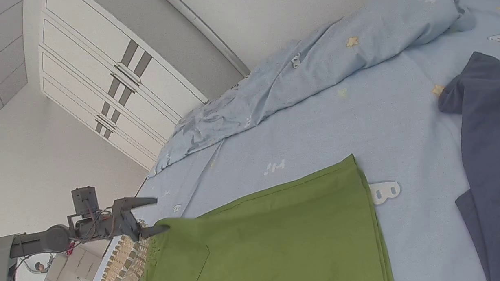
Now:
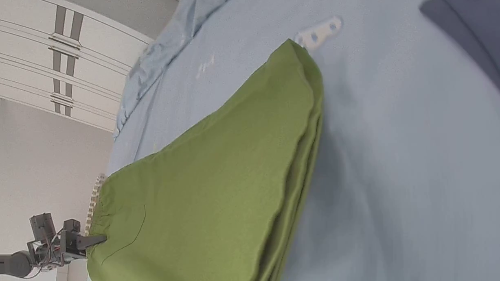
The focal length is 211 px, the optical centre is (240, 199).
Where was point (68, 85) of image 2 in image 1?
[117, 112]
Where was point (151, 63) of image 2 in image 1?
[209, 129]
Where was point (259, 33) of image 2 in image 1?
[331, 163]
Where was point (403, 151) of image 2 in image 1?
out of view
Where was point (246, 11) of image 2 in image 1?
[317, 130]
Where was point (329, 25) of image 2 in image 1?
[390, 187]
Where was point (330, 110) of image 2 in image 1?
[382, 260]
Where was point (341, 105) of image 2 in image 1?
[390, 258]
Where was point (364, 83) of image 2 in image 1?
[407, 247]
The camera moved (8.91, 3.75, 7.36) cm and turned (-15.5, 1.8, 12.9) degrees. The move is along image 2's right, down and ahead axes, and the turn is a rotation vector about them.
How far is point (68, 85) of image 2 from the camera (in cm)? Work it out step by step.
In image 1: (117, 112)
Lens distortion: too large to triangulate
Estimated depth ≈ 137.4 cm
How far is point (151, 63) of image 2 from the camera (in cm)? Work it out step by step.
In image 1: (209, 129)
Lens distortion: too large to triangulate
Estimated depth ≈ 64.2 cm
